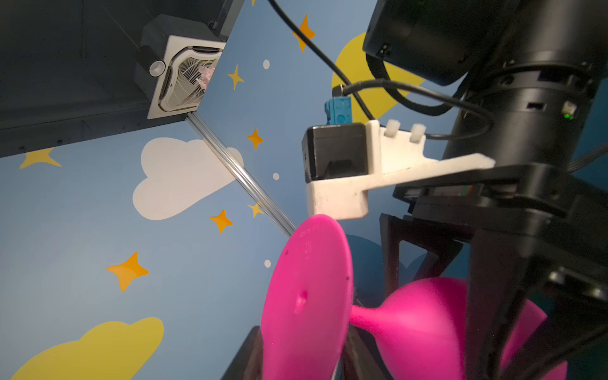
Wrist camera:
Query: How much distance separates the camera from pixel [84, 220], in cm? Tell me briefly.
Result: The estimated depth of pixel [84, 220] from the camera is 43.2 centimeters.
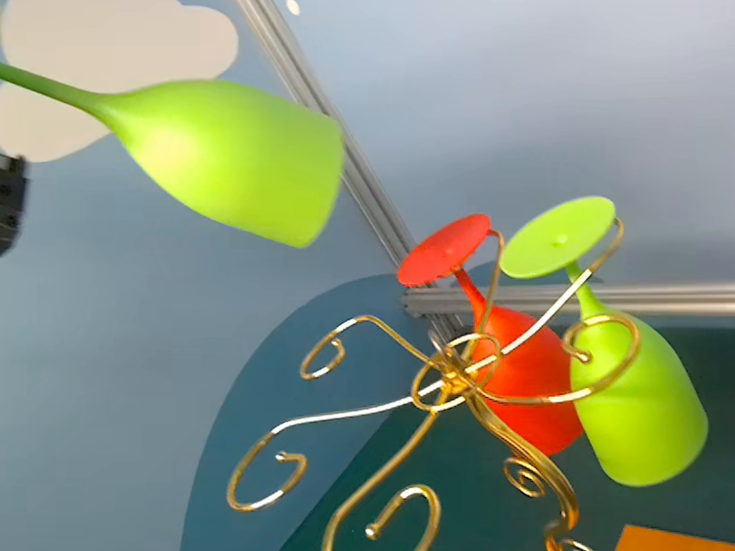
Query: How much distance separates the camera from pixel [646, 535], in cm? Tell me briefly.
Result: The estimated depth of pixel [646, 535] from the camera is 51.5 centimeters.
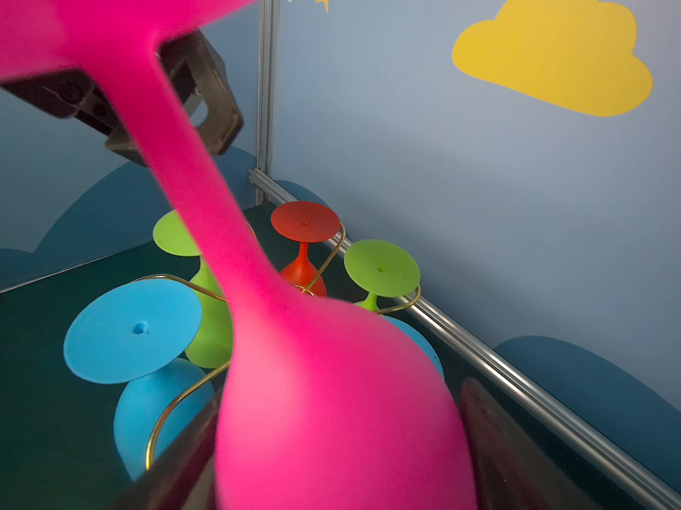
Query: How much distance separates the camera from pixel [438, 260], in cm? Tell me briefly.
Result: The estimated depth of pixel [438, 260] from the camera is 61.1 centimeters.
